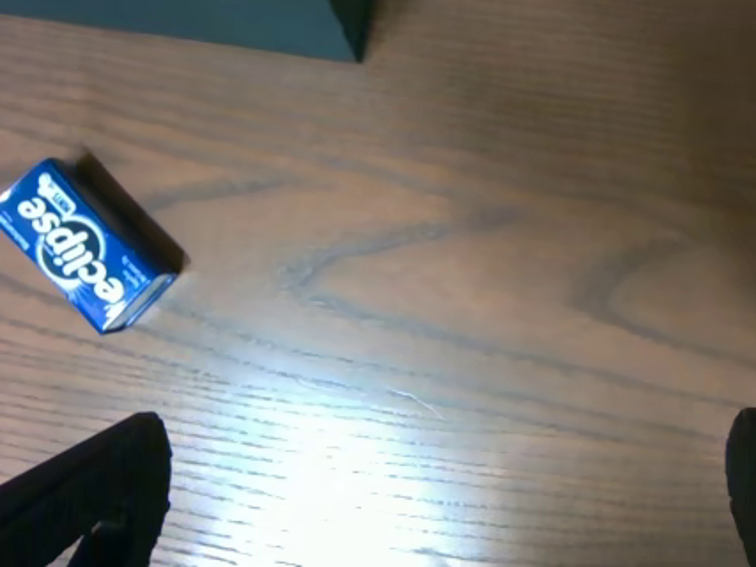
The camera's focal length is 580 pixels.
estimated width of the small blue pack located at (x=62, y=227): 39 mm
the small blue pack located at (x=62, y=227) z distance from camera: 251 mm
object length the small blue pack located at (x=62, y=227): 78 mm
